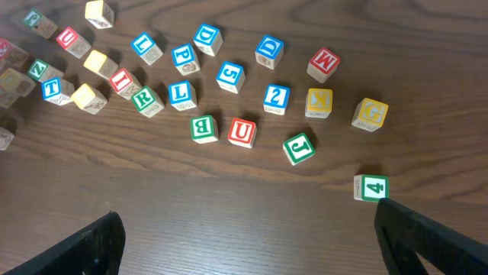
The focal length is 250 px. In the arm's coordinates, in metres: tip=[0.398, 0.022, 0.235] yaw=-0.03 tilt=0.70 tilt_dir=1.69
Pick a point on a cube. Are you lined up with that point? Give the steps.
Cube: at (370, 114)
Where the gripper would land if lowered straight down: (264, 209)
Error right in the picture ≈ 0.135 m
Error up in the picture ≈ 0.115 m
Picture right, in the arm's axes = (cos(yaw), sin(yaw)) = (cos(-0.03), sin(-0.03)) = (1.000, -0.030)
Picture up, in the arm's axes = (-sin(yaw), cos(yaw)) = (0.030, 1.000)
Move = error right × picture right + error up × picture up = 0.135 × (1.000, -0.030) + 0.115 × (0.030, 1.000) = (0.138, 0.111) m
Target = tip + move = (0.398, 0.022) + (0.138, 0.111) = (0.536, 0.133) m
Length of the move = √(0.138² + 0.111²) = 0.177 m
Lined up (within 0.02 m)? 0.177 ≥ 0.02, so no
